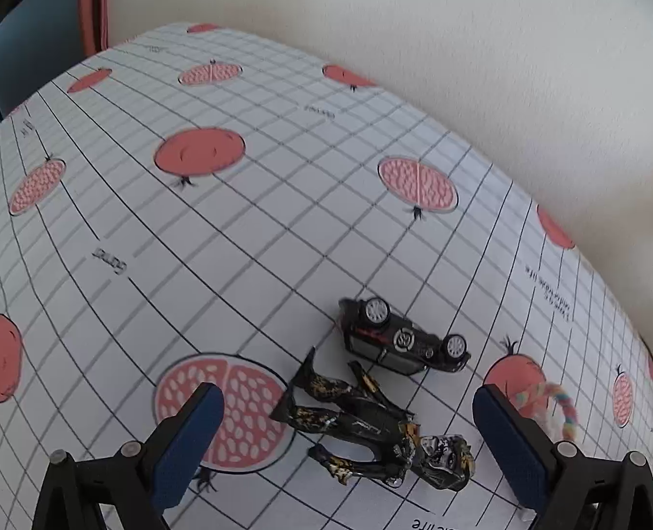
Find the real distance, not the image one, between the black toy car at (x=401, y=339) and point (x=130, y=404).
14.0 centimetres
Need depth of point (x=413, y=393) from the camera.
14.7 centimetres
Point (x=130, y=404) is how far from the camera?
11.4 centimetres
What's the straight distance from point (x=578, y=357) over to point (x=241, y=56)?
48.7 centimetres
